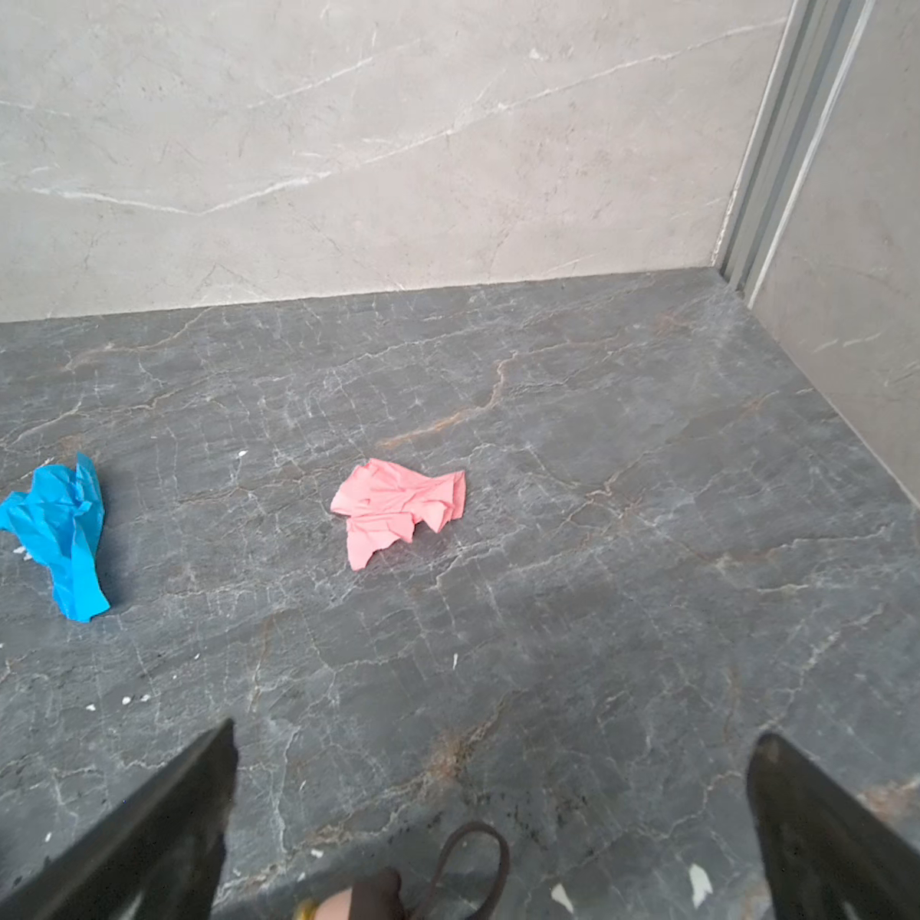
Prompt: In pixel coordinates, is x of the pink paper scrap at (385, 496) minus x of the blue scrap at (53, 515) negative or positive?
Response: Positive

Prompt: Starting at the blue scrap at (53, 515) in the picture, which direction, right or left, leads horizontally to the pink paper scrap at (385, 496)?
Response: Right

